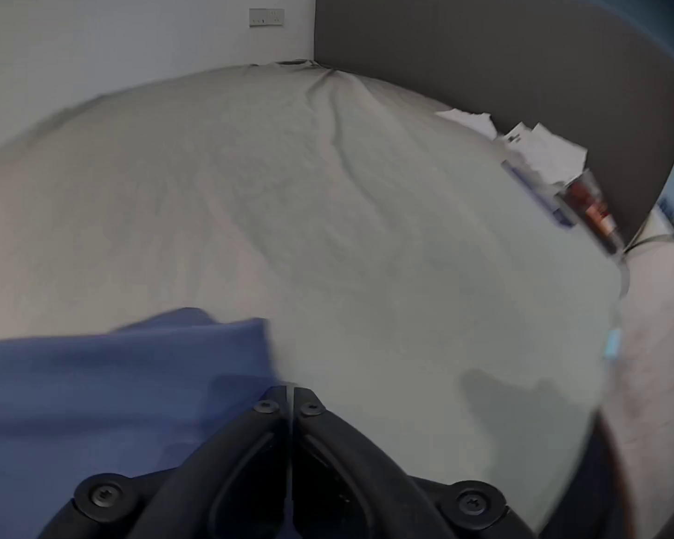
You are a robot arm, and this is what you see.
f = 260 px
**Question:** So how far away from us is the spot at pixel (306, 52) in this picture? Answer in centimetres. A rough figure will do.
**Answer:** 107 cm

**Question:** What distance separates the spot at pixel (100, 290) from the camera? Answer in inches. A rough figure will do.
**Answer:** 5 in

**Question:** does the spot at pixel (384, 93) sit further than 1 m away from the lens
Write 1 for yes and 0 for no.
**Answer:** 0

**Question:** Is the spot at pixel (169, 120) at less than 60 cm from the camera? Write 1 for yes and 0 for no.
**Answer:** 1

